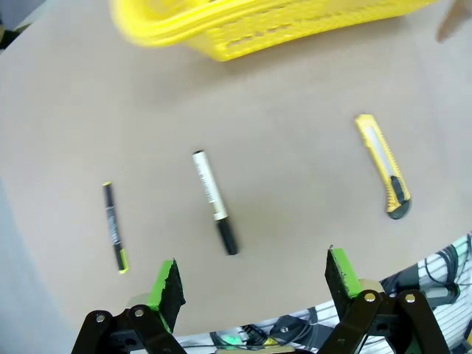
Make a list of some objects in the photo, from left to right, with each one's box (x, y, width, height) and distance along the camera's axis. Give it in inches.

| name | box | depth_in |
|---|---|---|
| black highlighter pen | [103, 182, 26, 92] | 14.0 |
| yellow plastic basket | [111, 0, 324, 61] | 6.8 |
| black highlighter pen | [192, 150, 46, 105] | 12.9 |
| yellow utility knife | [355, 114, 56, 106] | 11.6 |

